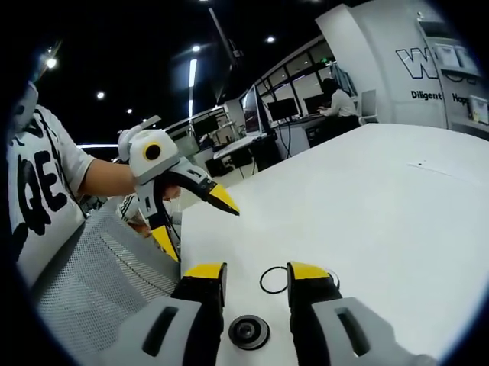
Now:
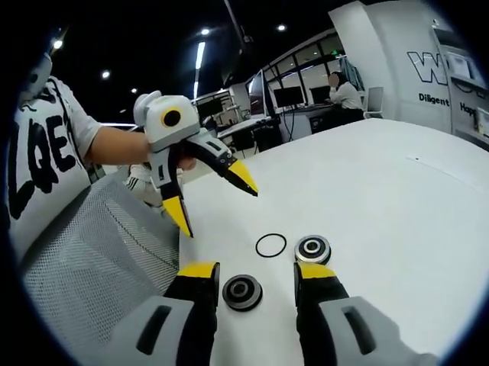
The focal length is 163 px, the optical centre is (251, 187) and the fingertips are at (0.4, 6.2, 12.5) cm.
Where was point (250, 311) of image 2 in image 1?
[257, 349]
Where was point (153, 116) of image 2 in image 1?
[135, 151]
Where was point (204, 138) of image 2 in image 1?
[184, 167]
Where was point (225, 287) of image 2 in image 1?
[231, 328]
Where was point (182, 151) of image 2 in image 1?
[166, 181]
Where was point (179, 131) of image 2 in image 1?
[160, 163]
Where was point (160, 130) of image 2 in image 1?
[143, 164]
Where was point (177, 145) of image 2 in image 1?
[161, 176]
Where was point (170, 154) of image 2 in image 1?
[155, 185]
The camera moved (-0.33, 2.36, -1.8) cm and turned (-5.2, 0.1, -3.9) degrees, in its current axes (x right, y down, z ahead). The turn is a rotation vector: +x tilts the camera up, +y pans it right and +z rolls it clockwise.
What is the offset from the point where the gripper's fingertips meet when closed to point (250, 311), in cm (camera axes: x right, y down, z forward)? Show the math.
In image 1: (257, 349)
Lens distortion: too large to triangulate
Estimated depth ≈ 13.4 cm
Right of the camera ≈ -0.1 cm
Down from the camera ≈ 12.9 cm
From the fingertips = (right, down, depth) - fingertips = (-0.1, 12.9, 13.4) - (0.4, 6.2, 12.5) = (-0.5, 6.7, 0.9) cm
Between the fingers? no
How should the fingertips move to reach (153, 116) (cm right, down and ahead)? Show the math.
In image 1: (135, 151)
Lens distortion: large, but it mostly cancels out here
With the camera's turn undone = (135, 151) rotated by (5.2, -0.1, 3.9) degrees = (135, 127)
Disparity in x = 135 - 153 = -18 px
Pixels from centre = 135 - 251 = -116 px
Depth = (focal length * move right - pixels from centre * move ahead) / disparity = (163 * (-0.33) - (-116) * (-1.8)) / (-18) = (-53.79 - 208.8) / (-18) = -262.59 / (-18) = 14.6 cm
Right of the camera ≈ -11.1 cm
Down from the camera ≈ -8.1 cm
From the fingertips = (right, down, depth) - fingertips = (-11.1, -8.1, 14.6) - (0.4, 6.2, 12.5) = (-11.5, -14.3, 2.1) cm
Between the fingers? no
